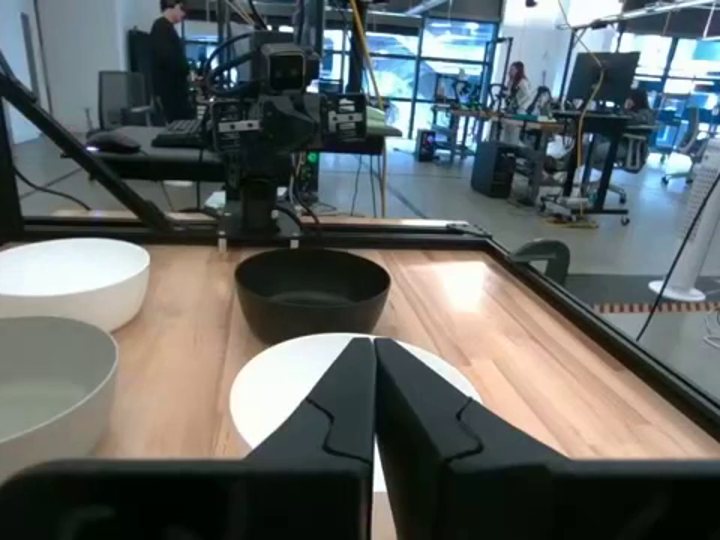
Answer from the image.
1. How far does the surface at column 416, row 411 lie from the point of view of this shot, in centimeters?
Roughly 7.3 cm from the viewpoint.
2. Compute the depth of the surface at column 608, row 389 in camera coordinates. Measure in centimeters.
It's roughly 44.7 cm from the lens.
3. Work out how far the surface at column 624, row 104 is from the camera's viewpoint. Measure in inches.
154.8 in or so.
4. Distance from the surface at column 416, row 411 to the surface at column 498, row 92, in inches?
~185.8 in
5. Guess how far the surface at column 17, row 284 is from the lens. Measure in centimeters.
Somewhere near 47.3 cm.
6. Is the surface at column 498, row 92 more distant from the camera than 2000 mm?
Yep.
